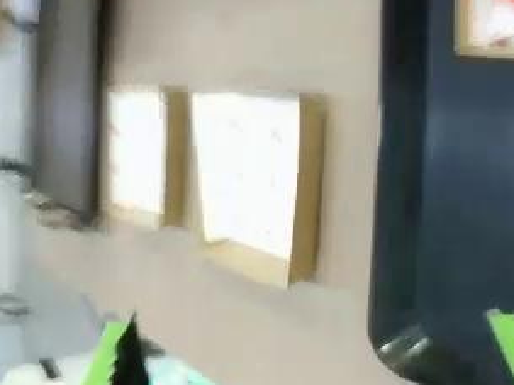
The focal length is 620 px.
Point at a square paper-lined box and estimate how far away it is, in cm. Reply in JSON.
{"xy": [257, 141], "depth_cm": 48.2}
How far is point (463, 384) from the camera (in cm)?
33.8
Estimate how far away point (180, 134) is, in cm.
59.9
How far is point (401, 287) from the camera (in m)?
0.381
